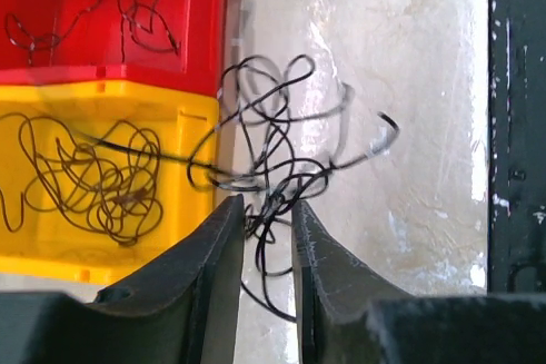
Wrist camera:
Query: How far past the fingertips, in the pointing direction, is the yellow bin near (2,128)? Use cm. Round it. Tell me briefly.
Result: 14 centimetres.
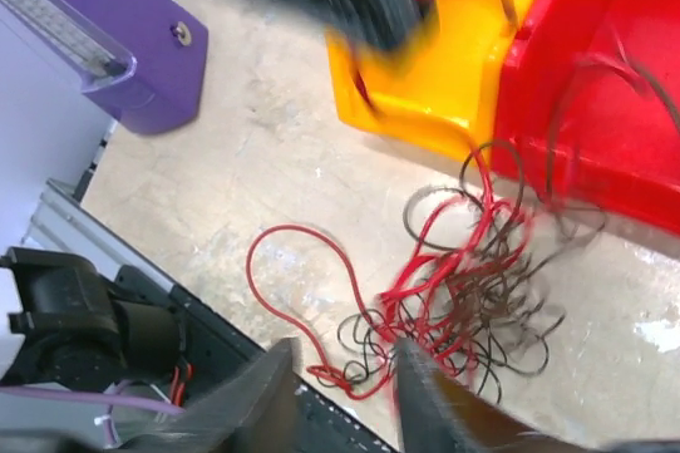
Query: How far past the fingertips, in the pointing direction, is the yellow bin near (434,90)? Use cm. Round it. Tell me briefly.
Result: 25 centimetres.
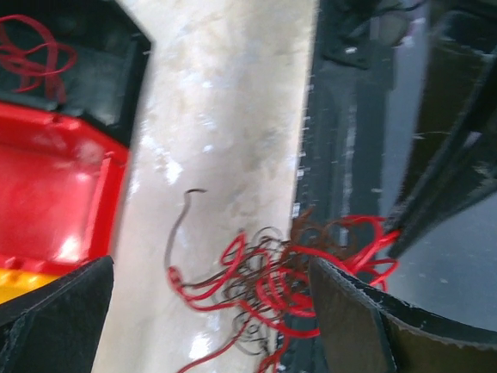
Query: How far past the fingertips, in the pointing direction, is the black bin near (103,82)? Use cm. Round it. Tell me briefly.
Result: 25 centimetres.
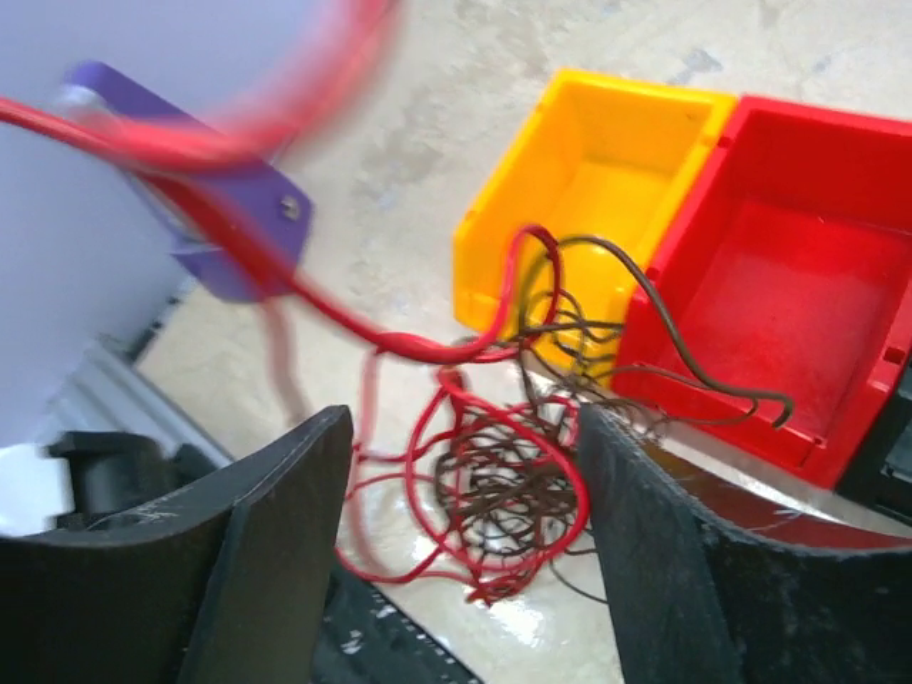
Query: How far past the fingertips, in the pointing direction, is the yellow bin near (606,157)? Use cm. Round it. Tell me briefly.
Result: 30 centimetres.
